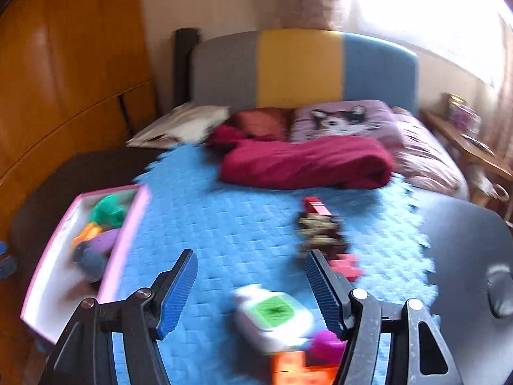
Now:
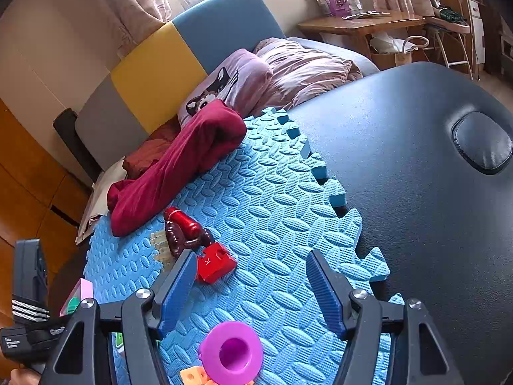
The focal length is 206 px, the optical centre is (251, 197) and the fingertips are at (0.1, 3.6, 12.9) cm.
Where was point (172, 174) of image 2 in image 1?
[324, 171]
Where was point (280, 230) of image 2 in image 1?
[391, 272]
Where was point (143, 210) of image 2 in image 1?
[270, 176]
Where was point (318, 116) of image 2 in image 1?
[431, 209]
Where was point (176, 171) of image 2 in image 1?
[331, 172]
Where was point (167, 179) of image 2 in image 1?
[316, 171]
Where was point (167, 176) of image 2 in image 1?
[319, 169]
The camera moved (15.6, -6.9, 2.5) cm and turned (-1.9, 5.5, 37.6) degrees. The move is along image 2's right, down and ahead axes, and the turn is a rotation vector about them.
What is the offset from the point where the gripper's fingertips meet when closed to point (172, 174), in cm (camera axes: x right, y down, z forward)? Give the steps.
Same point in image 1: (324, 171)
Lens distortion: too large to triangulate
Estimated depth ~ 29.8 cm
Right of the camera ~ -12.1 cm
Down from the camera ~ -3.4 cm
From the fingertips = (right, down, depth) - fingertips = (-12.1, -3.4, 29.8) - (0.1, 3.6, 12.9) = (-12.2, -7.0, 16.9) cm
Would closing now pinch that exact spot? no
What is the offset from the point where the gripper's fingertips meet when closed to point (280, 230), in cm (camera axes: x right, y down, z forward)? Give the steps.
Same point in image 1: (391, 272)
Lens distortion: too large to triangulate
Estimated depth ~ 20.5 cm
Right of the camera = (x - centre x) * depth / focal length = (280 - 251) * 20.5 / 206 = 2.9 cm
Down from the camera = (y - centre y) * depth / focal length = (230 - 197) * 20.5 / 206 = 3.3 cm
From the fingertips = (right, down, depth) - fingertips = (2.9, 3.3, 20.5) - (0.1, 3.6, 12.9) = (2.8, -0.3, 7.6) cm
Would closing now pinch that exact spot? no
